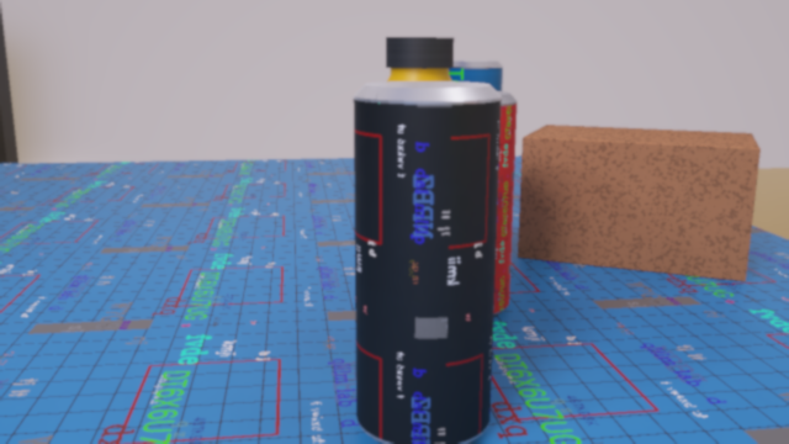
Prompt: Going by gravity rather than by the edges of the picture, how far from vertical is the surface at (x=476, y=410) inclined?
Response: 0 degrees

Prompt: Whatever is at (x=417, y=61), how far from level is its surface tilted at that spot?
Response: 90 degrees

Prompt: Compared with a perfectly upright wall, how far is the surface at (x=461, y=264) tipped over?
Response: 0 degrees

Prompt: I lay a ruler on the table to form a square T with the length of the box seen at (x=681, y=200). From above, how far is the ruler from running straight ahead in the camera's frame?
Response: 21 degrees

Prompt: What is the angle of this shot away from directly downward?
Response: 77 degrees

